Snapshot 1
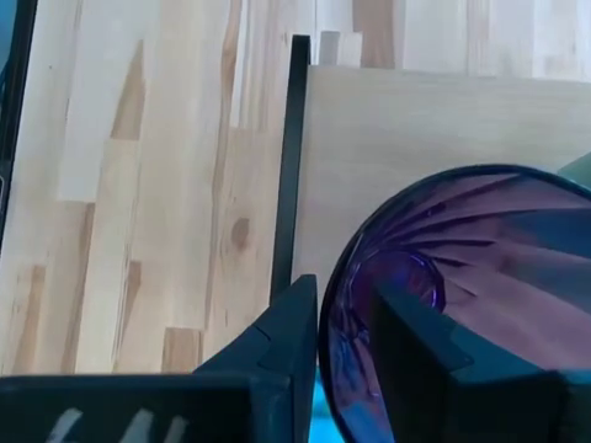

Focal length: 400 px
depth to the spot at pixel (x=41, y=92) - 44.0 cm
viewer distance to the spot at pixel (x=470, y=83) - 26.2 cm
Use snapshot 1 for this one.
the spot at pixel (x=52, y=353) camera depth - 41.2 cm
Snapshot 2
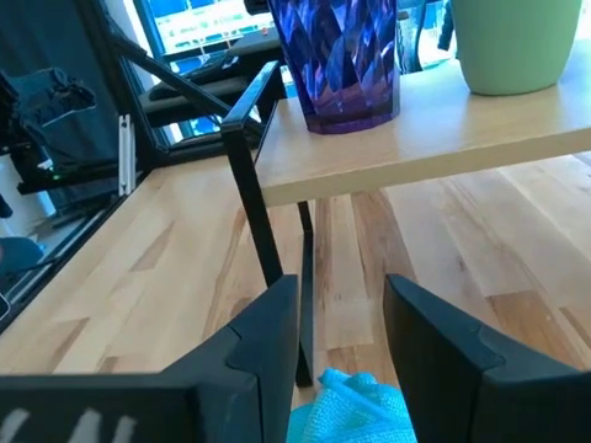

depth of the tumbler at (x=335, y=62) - 22.4 cm
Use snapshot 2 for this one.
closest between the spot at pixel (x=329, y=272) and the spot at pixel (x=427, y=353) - the spot at pixel (x=427, y=353)
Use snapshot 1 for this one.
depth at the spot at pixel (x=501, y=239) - 12.2 cm
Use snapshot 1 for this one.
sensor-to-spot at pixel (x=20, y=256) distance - 42.3 cm
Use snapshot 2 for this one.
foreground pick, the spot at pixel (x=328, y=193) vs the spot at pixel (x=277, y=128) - the spot at pixel (x=328, y=193)
